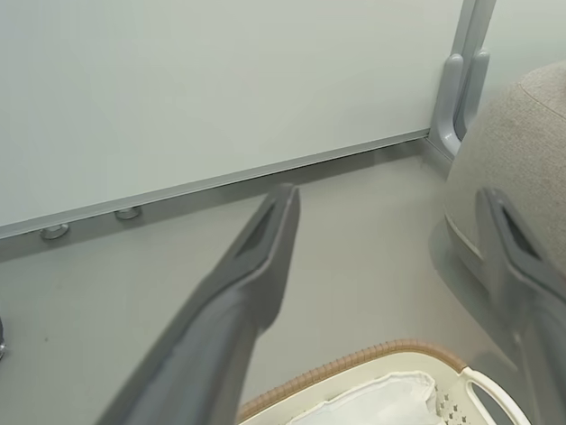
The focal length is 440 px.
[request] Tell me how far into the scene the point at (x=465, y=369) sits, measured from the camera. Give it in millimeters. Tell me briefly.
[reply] From the viewpoint of this photo, the point at (x=465, y=369) is 397 millimeters away.
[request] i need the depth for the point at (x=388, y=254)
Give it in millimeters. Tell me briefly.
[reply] In camera coordinates, the point at (x=388, y=254) has a depth of 696 millimeters.
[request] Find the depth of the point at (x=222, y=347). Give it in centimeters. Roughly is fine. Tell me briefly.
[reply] The distance from the camera to the point at (x=222, y=347) is 7 centimeters.
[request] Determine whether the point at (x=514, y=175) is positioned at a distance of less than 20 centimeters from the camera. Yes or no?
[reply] no
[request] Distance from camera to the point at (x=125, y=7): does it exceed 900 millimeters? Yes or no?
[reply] no
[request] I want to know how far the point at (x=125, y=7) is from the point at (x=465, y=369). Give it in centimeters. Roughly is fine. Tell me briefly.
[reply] The distance from the point at (x=125, y=7) to the point at (x=465, y=369) is 53 centimeters.
